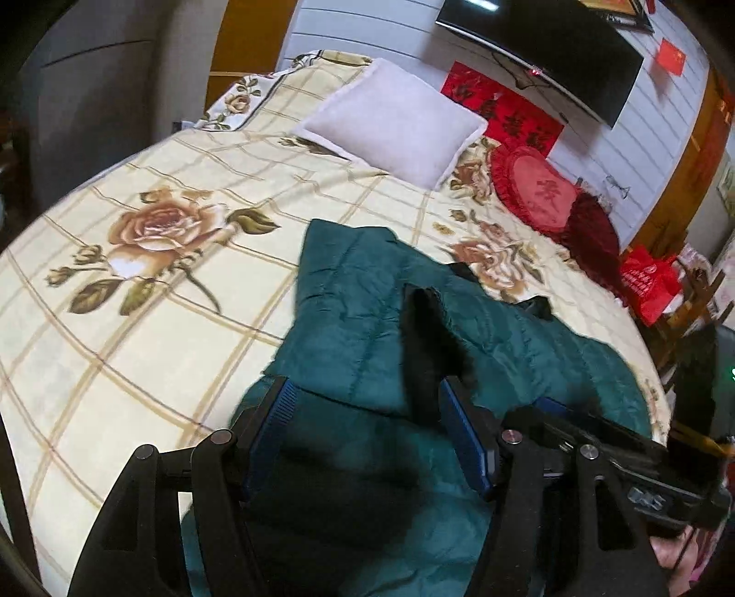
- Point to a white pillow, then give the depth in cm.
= 394,121, 58.2 cm
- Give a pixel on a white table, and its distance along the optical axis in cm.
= not in view
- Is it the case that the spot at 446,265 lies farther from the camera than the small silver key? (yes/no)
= not in this picture
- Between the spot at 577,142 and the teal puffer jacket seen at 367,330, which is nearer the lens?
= teal puffer jacket seen at 367,330
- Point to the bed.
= 151,284
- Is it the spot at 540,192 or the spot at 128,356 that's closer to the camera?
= spot at 128,356
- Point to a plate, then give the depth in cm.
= plate not visible
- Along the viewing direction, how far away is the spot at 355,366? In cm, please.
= 18.9
